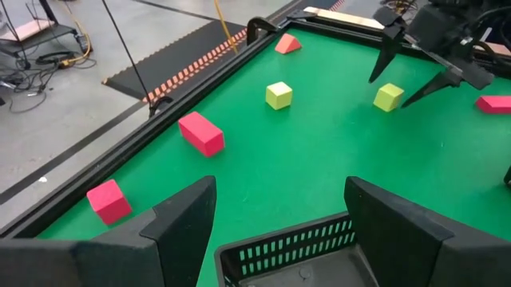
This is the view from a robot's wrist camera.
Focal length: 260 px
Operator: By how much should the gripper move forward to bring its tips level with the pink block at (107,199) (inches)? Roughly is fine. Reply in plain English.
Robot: The fingertips would come level with the pink block at (107,199) after a forward move of 5 in.
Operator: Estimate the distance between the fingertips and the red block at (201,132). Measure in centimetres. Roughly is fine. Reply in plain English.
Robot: The red block at (201,132) sits 25 cm from the gripper's fingertips.
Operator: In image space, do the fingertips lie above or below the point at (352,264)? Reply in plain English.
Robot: In the image, the fingertips are above the point at (352,264).
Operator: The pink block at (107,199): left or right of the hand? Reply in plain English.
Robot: Horizontally, the pink block at (107,199) is offset from the gripper to the left.
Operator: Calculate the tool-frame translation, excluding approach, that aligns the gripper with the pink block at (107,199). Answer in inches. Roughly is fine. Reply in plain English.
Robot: The alignment correction needed for the pink block at (107,199) in the end effector's frame is 7 in to the left and 4 in down.
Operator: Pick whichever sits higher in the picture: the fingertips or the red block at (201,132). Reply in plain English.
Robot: In the picture, the red block at (201,132) appears higher than the fingertips.
